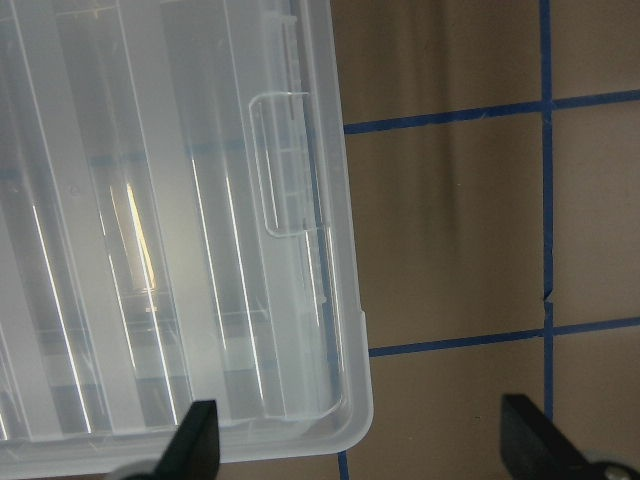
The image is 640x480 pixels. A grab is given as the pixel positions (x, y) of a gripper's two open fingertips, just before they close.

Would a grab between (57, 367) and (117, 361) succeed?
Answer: Yes

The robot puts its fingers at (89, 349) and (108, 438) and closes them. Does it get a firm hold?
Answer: No

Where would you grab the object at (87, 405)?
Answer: [[72, 398], [117, 388]]

